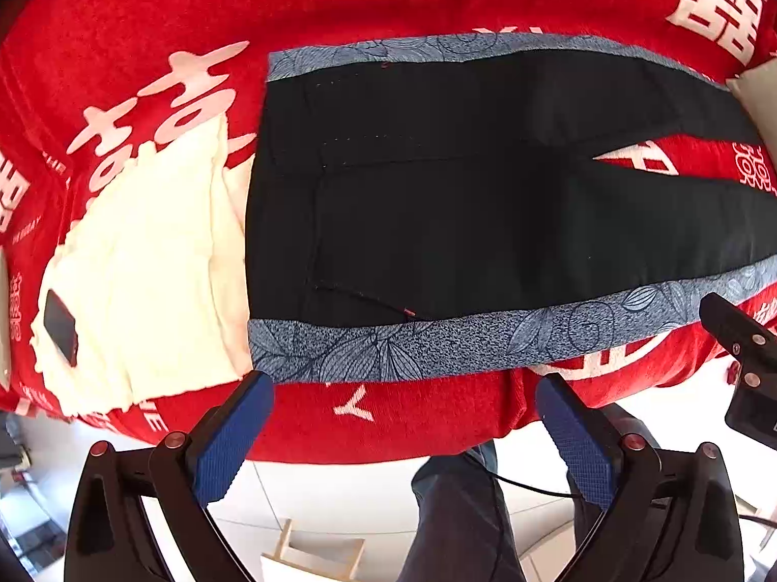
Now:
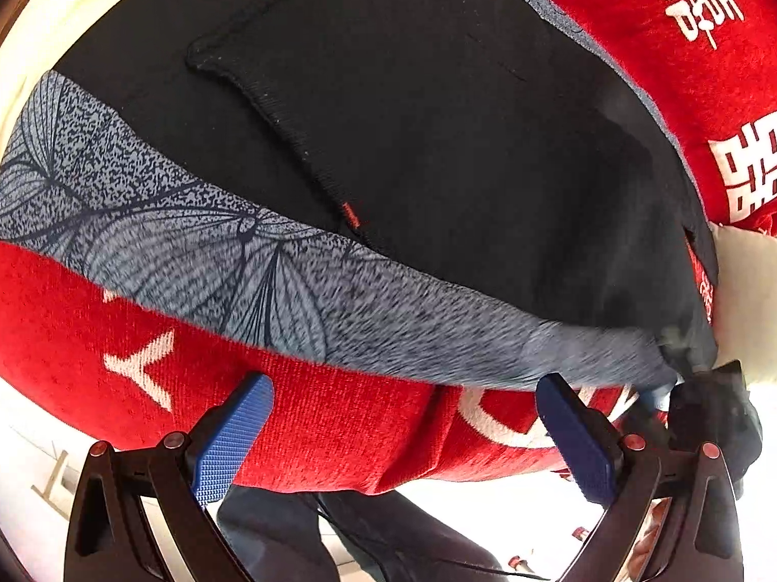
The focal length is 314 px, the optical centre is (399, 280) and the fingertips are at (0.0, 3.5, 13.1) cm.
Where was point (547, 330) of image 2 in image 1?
[531, 318]
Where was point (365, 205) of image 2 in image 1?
[413, 304]
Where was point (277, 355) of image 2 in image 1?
[404, 380]
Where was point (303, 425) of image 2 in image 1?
[435, 402]
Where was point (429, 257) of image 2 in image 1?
[450, 310]
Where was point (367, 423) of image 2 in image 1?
[468, 392]
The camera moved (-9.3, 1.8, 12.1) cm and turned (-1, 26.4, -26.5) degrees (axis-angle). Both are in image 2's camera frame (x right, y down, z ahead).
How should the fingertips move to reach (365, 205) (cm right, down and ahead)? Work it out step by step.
Same point in image 1: (413, 304)
Lens distortion: small
With the camera's turn undone = (413, 304) rotated by (1, -26.4, 26.5) degrees = (253, 269)
Disparity in x = 253 - 365 = -112 px
Pixels from centre = 253 - 399 = -146 px
Depth = (focal length * move right - pixels from centre * move ahead) / disparity = (314 * (-9.3) - (-146) * 12.1) / (-112) = (-2920.2 - (-1766.6)) / (-112) = -1153.6 / (-112) = 10.3 cm
Right of the camera = (x - centre x) * depth / focal length = (365 - 399) * 10.3 / 314 = -1.1 cm
Down from the camera = (y - centre y) * depth / focal length = (205 - 280) * 10.3 / 314 = -2.5 cm
Offset = (right, down, depth) - fingertips = (-1.1, -2.5, 10.3) - (0.0, 3.5, 13.1) = (-1.1, -6.0, -2.8) cm
Would the fingertips close on that exact spot? no
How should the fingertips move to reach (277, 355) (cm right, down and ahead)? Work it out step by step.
Same point in image 1: (404, 380)
Lens distortion: too large to triangulate
Estimated depth ~ 11.2 cm
Right of the camera ~ -4.7 cm
Down from the camera ~ 2.9 cm
Offset = (right, down, depth) - fingertips = (-4.7, 2.9, 11.2) - (0.0, 3.5, 13.1) = (-4.7, -0.6, -1.9) cm
Would the fingertips close on that exact spot? maybe
